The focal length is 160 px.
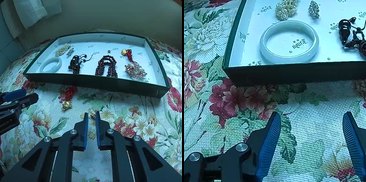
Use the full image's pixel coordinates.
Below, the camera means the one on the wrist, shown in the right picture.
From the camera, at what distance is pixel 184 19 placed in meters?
0.258

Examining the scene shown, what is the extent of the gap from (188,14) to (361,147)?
0.336 metres

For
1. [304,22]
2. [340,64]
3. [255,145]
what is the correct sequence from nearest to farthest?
[255,145] → [340,64] → [304,22]

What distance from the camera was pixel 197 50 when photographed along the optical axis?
0.209m

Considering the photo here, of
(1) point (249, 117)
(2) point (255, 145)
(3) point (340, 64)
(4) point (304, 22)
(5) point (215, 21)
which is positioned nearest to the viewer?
(2) point (255, 145)

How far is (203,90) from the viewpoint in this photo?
0.582ft

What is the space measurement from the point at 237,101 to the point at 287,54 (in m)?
0.075

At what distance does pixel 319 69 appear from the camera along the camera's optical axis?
0.137 m

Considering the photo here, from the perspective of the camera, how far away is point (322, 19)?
7.97 inches

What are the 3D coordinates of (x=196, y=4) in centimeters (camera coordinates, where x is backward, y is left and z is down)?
(-31.2, 19.5, -18.9)

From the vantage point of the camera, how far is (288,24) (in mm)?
195

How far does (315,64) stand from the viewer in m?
0.130

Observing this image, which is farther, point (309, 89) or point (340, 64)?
point (309, 89)

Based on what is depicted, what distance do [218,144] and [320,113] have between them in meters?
0.103

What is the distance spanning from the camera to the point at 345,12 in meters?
0.206

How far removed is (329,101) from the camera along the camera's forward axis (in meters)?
0.151

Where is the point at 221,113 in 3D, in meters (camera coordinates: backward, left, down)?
(-0.161, 0.056, 0.023)

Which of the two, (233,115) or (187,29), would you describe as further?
(187,29)

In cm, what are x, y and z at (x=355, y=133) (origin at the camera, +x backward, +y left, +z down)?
(-8.4, -4.5, 2.6)

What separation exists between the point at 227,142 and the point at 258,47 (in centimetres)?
11.3

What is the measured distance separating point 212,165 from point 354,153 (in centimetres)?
7.6

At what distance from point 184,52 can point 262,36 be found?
0.413 ft

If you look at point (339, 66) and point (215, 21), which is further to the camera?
point (215, 21)
